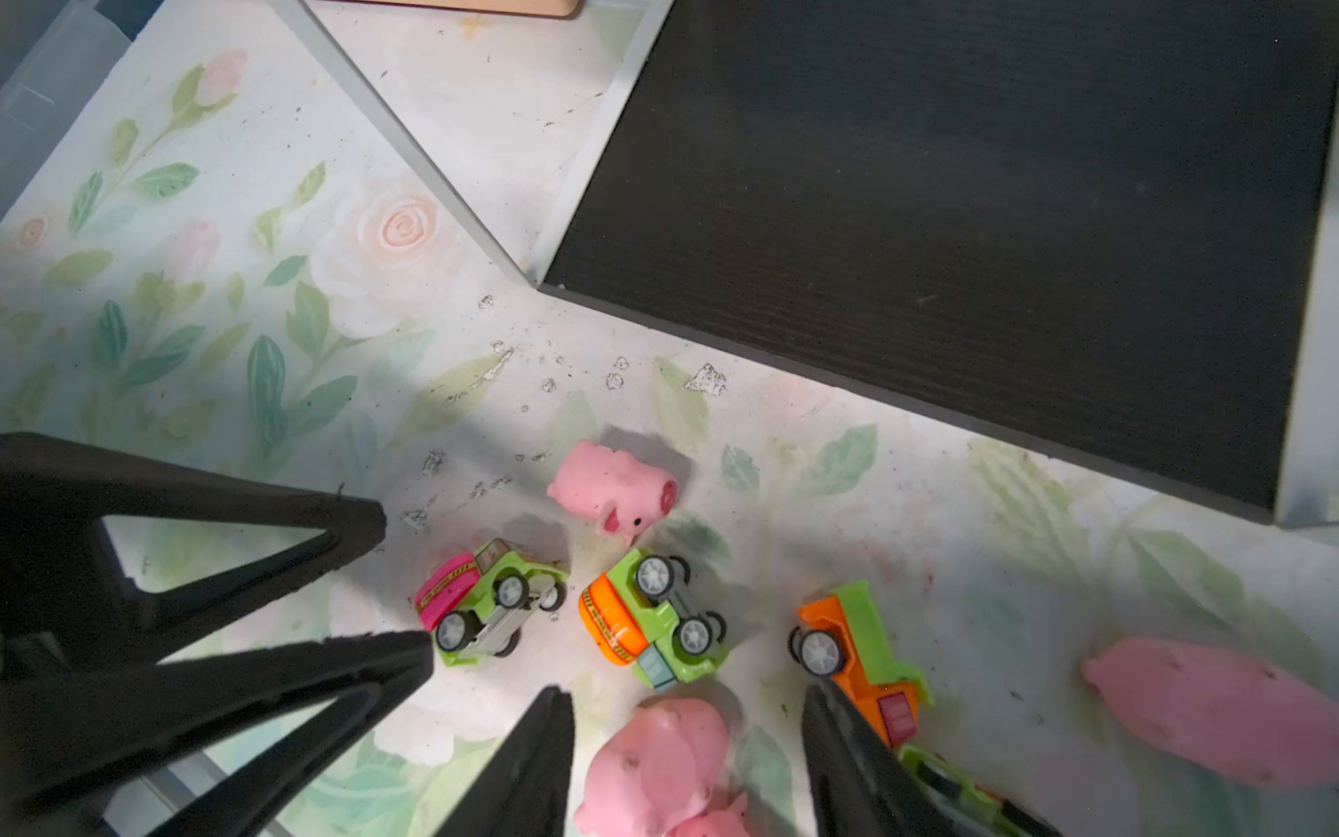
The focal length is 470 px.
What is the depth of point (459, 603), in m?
0.166
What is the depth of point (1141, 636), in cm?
15.3
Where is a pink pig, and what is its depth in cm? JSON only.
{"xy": [611, 489], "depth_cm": 17.1}
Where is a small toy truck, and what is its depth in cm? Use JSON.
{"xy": [653, 632], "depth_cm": 15.8}
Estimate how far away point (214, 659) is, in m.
0.087
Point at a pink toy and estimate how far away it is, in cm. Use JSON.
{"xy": [653, 774], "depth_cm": 14.5}
